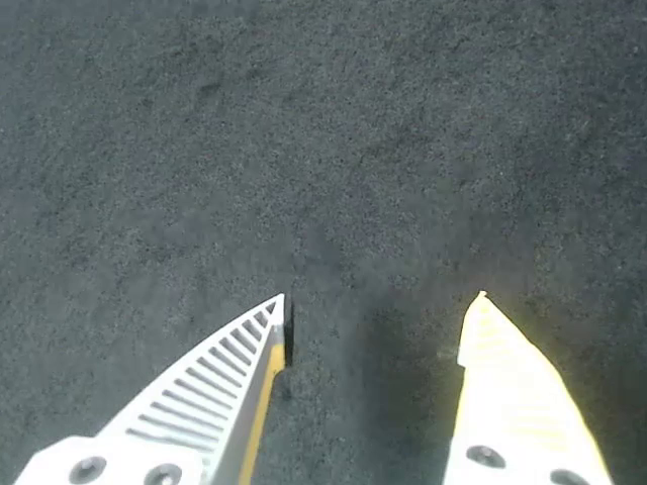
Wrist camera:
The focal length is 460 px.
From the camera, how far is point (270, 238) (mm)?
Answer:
About 165 millimetres.
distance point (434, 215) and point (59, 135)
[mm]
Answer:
About 150 millimetres.
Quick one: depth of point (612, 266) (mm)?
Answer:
About 145 millimetres.
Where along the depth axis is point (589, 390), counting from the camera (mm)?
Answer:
About 140 millimetres.
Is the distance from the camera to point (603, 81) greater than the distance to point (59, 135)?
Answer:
No.
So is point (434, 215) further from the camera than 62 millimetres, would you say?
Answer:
Yes.
